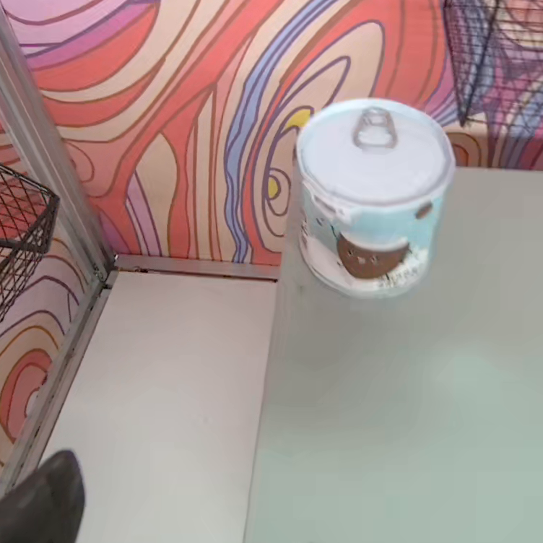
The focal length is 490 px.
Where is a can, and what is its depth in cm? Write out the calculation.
Location: (375, 156)
Edge pixels: (302, 197), (443, 197)
Size in the image = 443 − 302 = 141 px
Actual size ≈ 6.3 cm
Distance from the camera = focal length × actual size / size in the image = 490 × 6.3 / 141 = 21.9 cm
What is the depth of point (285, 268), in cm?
26.1
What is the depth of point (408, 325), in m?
0.24
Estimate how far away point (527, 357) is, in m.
0.23
